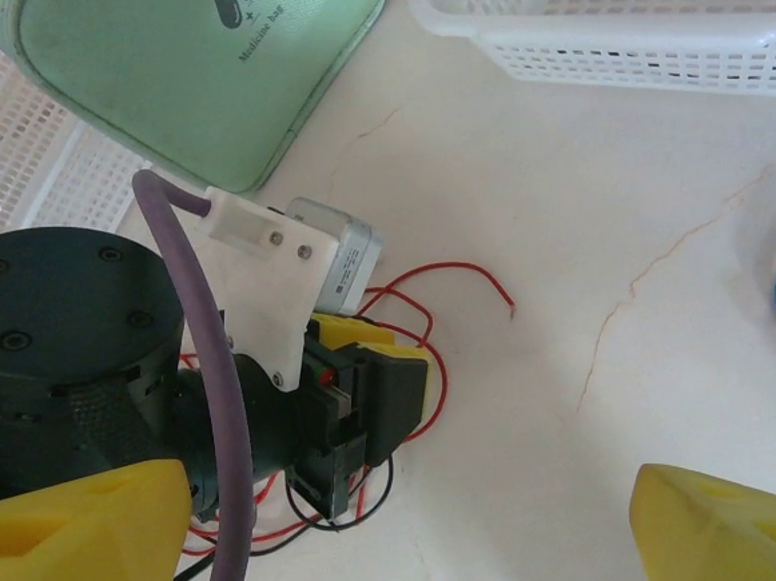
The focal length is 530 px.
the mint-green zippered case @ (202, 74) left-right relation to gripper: Left.
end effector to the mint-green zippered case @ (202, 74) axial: 13.8 in.
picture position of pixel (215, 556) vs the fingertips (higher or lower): Lower.
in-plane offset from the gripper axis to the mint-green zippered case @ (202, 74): Left 6.1 in / up 1.9 in.
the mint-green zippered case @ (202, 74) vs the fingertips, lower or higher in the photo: Higher.
